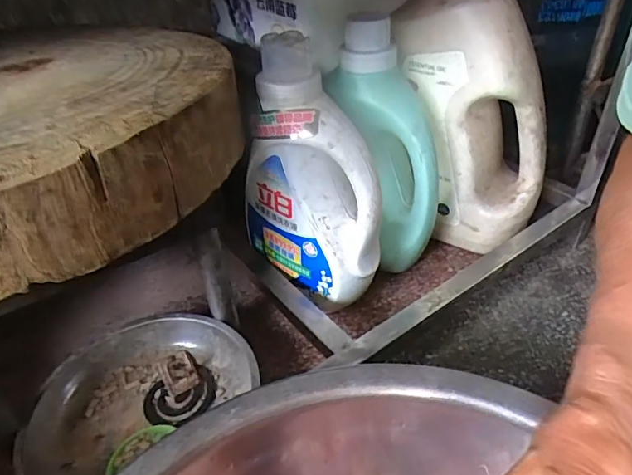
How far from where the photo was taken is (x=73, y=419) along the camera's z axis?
481 millimetres

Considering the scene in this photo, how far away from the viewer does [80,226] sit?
324 mm

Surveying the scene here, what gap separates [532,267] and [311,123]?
36.7 cm

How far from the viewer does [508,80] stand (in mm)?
518

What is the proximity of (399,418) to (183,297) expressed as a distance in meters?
0.35

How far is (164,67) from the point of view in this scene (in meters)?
0.43

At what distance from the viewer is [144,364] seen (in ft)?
1.74

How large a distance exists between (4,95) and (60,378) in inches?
10.72

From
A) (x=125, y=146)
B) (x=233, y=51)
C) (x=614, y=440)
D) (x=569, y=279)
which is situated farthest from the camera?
(x=233, y=51)

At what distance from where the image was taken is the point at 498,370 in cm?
50.1

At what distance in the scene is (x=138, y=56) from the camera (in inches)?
17.98

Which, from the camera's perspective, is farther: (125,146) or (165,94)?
(165,94)

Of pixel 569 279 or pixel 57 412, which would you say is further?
pixel 569 279

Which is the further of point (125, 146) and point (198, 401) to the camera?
point (198, 401)

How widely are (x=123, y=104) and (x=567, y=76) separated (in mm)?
646

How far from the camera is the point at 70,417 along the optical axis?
1.575 ft

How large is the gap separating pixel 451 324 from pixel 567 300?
0.495 ft

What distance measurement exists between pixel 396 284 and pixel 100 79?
39.9cm

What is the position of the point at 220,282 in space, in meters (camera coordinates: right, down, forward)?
(-0.099, 0.047, 0.499)

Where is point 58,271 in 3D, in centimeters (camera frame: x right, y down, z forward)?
(-17.4, 2.3, 32.9)

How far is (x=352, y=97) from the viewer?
0.51 m

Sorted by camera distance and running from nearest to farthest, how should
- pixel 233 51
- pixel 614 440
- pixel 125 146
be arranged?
pixel 614 440 < pixel 125 146 < pixel 233 51

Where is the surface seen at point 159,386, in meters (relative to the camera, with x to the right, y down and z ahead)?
(-0.163, 0.155, 0.506)
